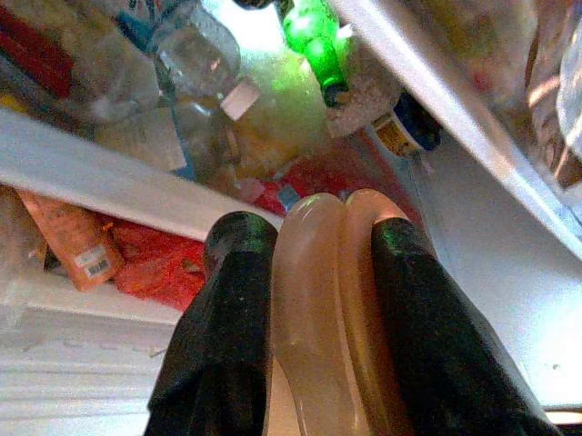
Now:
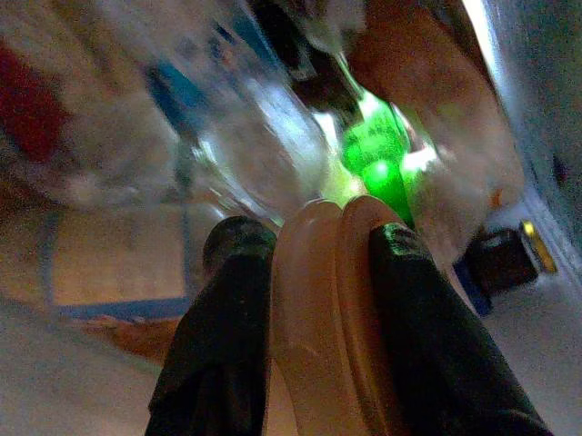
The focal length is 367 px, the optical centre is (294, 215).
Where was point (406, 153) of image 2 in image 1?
[337, 28]
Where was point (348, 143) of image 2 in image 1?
[287, 28]
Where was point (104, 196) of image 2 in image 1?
[116, 111]
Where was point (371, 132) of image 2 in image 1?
[300, 13]
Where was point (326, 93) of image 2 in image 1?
out of view
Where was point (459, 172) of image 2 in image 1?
hidden
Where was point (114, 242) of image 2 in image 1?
[132, 139]
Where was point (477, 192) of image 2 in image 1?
hidden
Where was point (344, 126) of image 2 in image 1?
[282, 14]
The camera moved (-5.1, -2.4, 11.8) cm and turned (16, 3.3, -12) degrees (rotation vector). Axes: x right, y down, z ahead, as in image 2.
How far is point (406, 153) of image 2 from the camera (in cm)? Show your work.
In image 1: (337, 28)
Lens distortion: small
With the camera's turn undone = (337, 28) rotated by (-16, -3.3, 12) degrees = (337, 153)
Disparity in x = 337 - 406 = -69 px
Pixels from centre = 337 - 294 = 43 px
Depth = (focal length · move right - pixels from centre · move ahead) / disparity = (367 · (-5.1) - 43 · 11.8) / (-69) = (-1871.7 - 507.4) / (-69) = -2379.1 / (-69) = 34.5 cm
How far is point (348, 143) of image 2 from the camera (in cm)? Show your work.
In image 1: (287, 28)
Lens distortion: small
With the camera's turn undone = (287, 28) rotated by (-16, -3.3, 12) degrees = (293, 143)
Disparity in x = 293 - 348 = -55 px
Pixels from centre = 293 - 294 = -1 px
Depth = (focal length · move right - pixels from centre · move ahead) / disparity = (367 · (-5.1) - (-1) · 11.8) / (-55) = (-1871.7 - (-11.8)) / (-55) = -1859.9 / (-55) = 33.8 cm
